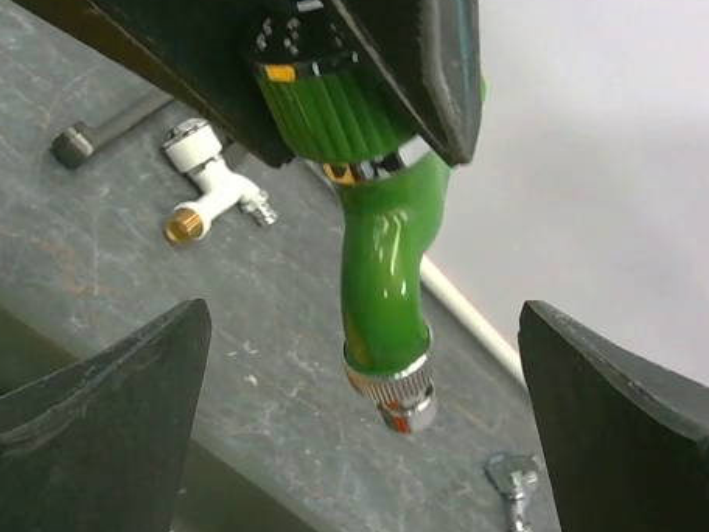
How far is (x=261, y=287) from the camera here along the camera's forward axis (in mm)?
481

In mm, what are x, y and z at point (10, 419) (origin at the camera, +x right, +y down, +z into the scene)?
(-45, 20, 81)

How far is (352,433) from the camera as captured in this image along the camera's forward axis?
483 mm

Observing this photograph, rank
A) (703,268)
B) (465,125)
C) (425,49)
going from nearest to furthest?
(425,49), (465,125), (703,268)

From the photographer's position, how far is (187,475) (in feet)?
0.997

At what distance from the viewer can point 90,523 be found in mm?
89

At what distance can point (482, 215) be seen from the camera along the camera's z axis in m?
0.739

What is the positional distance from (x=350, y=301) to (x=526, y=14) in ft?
1.895

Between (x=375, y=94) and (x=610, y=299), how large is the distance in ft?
2.383

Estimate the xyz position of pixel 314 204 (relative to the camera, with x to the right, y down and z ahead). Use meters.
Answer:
(-0.039, -0.062, 0.608)

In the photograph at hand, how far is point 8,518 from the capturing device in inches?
2.70

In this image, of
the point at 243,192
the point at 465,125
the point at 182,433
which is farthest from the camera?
the point at 243,192

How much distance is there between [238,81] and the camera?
12.2cm

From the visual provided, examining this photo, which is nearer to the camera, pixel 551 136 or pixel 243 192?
pixel 243 192

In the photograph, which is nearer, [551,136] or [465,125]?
[465,125]

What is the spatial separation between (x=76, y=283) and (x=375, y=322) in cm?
27.1

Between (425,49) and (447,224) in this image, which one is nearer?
(425,49)

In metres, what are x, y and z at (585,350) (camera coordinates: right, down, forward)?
(0.041, 0.015, 0.107)

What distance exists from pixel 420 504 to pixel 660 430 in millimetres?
466

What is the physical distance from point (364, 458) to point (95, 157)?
29.6 centimetres

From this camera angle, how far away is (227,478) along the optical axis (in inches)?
11.97

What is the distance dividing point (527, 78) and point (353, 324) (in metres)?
0.584

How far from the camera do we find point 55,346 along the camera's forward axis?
0.264m
